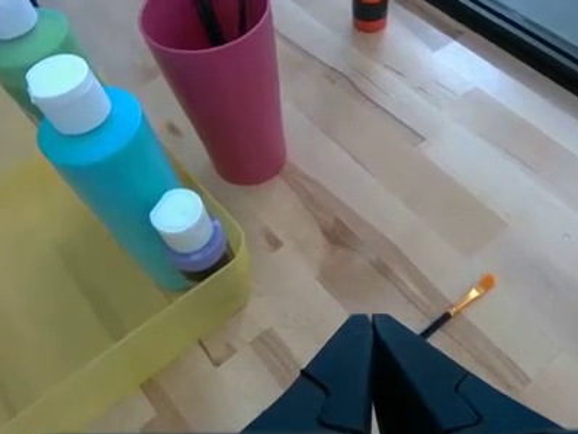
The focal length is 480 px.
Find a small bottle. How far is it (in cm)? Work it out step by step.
Pixel: (189, 231)
Opposite edges: (165, 249), (212, 218)
Apparent span = sqrt((212 - 165)^2 + (249 - 218)^2) = 56 px
Actual span: about 2.9 cm
Distance from the camera = focal length * actual span / apparent span = 480 * 2.9 / 56 = 24.9 cm
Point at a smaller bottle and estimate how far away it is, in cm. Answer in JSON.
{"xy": [28, 35], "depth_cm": 24.2}
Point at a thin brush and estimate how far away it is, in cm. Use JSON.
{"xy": [487, 283], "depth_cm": 31.6}
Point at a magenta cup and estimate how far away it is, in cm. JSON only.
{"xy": [222, 77], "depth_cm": 27.1}
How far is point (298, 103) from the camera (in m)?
0.407
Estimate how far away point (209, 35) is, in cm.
30.5
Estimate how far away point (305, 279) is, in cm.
32.6
